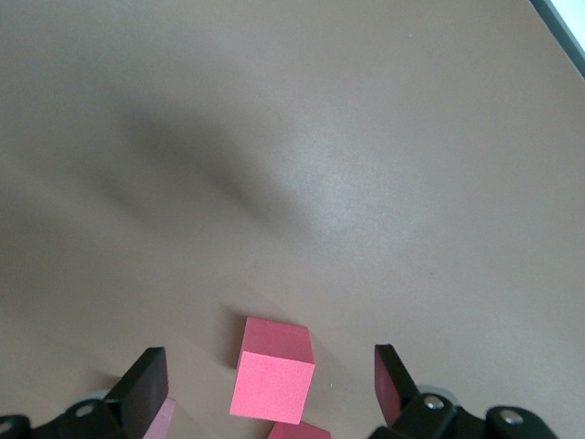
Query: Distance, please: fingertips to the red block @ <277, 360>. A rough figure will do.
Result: 5 inches.
